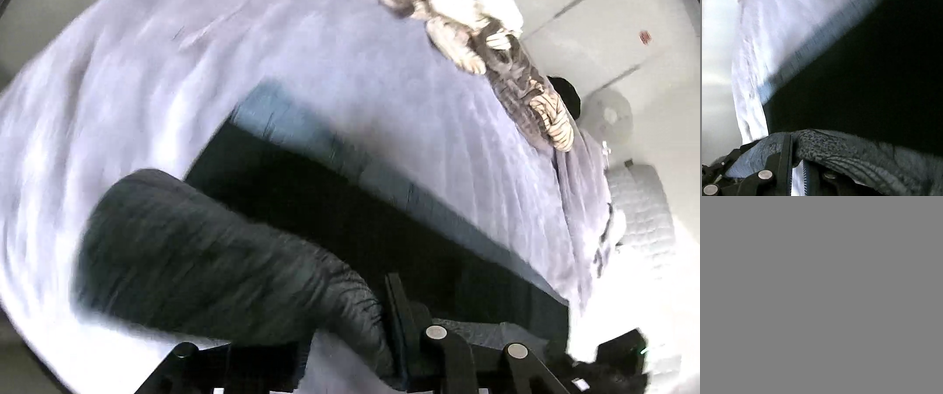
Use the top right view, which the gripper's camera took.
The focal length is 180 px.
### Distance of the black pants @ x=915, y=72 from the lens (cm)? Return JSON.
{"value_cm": 17.0}

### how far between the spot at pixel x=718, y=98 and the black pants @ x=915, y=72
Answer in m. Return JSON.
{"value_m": 1.470}

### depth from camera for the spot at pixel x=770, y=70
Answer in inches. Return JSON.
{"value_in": 17.6}

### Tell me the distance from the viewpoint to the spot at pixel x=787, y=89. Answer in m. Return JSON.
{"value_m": 0.376}

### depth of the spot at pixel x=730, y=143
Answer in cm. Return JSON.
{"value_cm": 132.5}

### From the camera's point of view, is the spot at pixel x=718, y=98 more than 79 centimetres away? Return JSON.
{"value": true}

